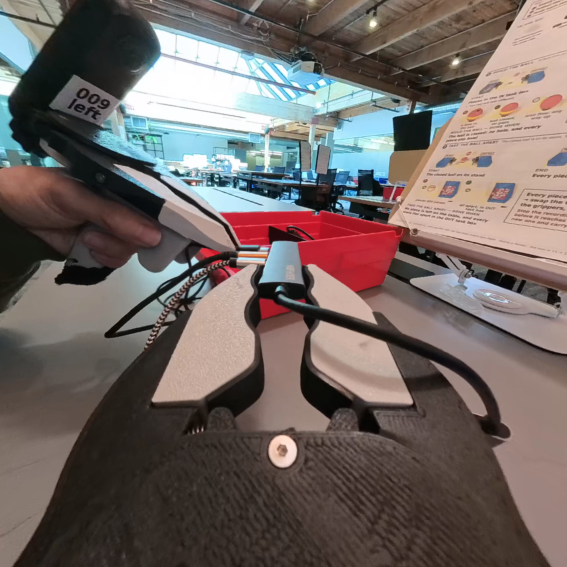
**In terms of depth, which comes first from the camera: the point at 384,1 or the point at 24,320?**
point at 24,320

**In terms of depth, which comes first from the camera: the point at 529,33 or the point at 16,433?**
point at 16,433

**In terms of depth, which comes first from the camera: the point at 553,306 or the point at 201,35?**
point at 553,306

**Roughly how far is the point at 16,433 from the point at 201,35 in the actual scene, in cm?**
597.4

